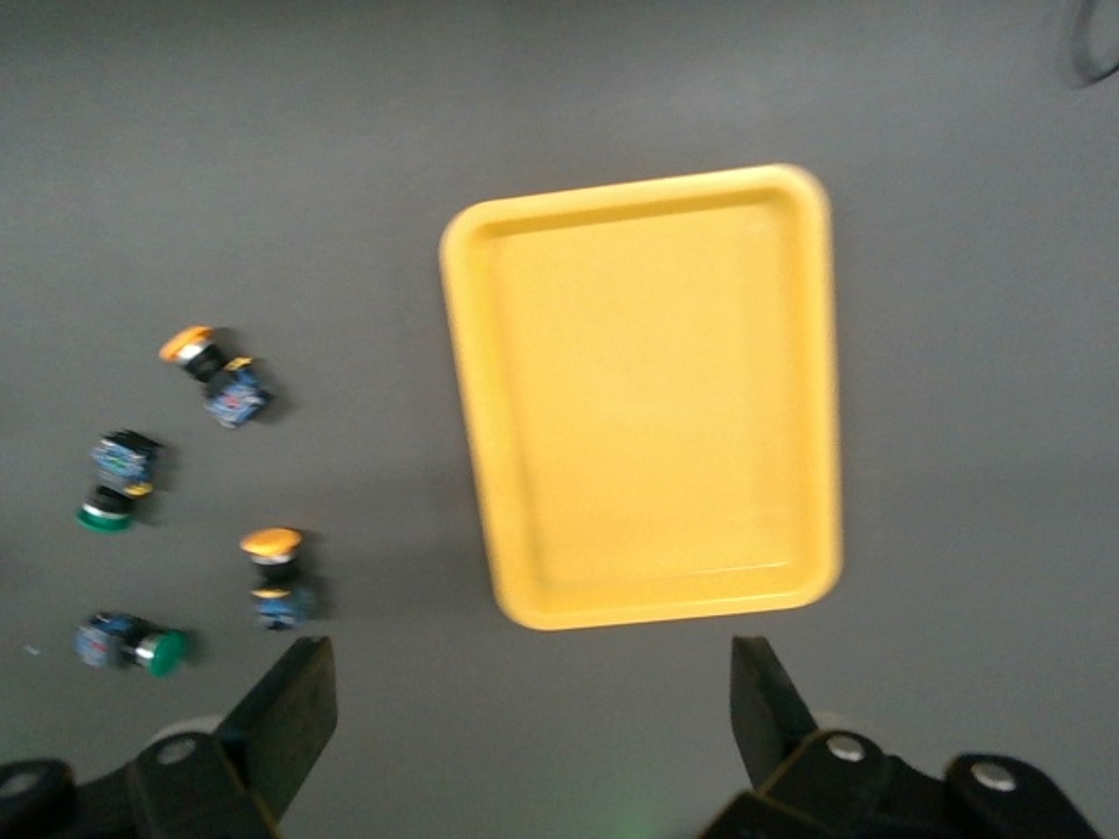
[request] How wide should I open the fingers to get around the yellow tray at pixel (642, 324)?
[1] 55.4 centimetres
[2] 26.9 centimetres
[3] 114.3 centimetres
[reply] 2
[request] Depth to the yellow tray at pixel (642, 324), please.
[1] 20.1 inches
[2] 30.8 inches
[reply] 1
